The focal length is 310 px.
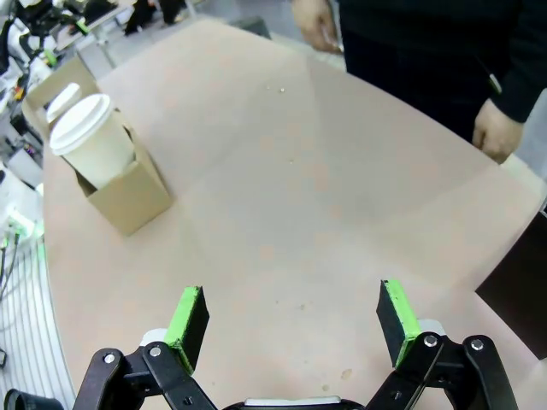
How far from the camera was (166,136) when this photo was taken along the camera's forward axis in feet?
1.665

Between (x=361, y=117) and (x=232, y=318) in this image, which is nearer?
(x=232, y=318)

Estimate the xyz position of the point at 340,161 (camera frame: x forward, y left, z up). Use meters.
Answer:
(0.388, -0.086, 0.065)

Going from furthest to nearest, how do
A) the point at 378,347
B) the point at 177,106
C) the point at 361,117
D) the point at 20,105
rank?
the point at 20,105, the point at 177,106, the point at 361,117, the point at 378,347

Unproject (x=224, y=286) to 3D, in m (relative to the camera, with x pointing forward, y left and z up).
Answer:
(0.327, 0.053, -0.081)

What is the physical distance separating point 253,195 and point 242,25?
6.676 feet

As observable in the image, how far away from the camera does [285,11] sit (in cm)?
301.7

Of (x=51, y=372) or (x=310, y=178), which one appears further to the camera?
(x=51, y=372)

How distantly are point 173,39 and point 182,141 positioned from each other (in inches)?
21.20

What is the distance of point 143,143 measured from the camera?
0.516 meters

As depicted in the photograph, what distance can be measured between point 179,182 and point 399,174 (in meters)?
0.297

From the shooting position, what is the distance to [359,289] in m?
0.291

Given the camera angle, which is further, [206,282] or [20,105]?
[20,105]

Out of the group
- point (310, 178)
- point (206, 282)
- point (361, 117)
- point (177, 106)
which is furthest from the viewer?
point (177, 106)

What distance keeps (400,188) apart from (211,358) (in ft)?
0.916

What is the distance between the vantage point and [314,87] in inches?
19.26

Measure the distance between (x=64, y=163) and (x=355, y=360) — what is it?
65.7 cm

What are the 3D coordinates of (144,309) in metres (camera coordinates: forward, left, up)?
(0.330, 0.150, -0.114)

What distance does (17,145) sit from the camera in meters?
1.730

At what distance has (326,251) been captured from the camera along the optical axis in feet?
1.057

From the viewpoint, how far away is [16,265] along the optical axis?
25.06 inches

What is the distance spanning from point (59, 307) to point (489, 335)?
0.531 meters

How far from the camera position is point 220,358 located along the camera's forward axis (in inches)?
11.10
